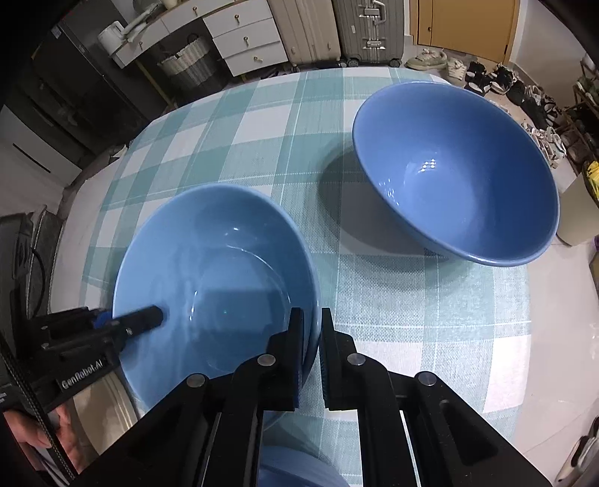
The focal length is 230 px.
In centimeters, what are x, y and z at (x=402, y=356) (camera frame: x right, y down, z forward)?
(7.6, 8.0, 16.6)

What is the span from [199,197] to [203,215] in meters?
0.017

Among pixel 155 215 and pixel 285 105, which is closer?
pixel 155 215

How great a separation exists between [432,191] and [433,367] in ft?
0.522

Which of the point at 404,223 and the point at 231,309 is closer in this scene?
the point at 404,223

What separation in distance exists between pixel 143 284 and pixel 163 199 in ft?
0.581

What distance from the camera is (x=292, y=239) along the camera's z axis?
133 millimetres

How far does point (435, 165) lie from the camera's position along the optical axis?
18.9 centimetres

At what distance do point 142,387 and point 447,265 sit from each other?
0.273m

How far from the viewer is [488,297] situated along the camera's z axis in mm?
161

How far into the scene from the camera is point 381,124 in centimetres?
15.2

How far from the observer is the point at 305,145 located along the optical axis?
0.247m

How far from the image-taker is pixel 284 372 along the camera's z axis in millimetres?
73

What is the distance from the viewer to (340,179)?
0.224 m

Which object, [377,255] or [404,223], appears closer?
[404,223]

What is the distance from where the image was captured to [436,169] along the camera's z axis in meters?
0.190

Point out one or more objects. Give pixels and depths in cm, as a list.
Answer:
- checked teal-and-white tablecloth (261, 149): 25.9 cm

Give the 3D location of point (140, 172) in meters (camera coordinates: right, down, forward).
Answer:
(-0.313, -0.161, 0.319)
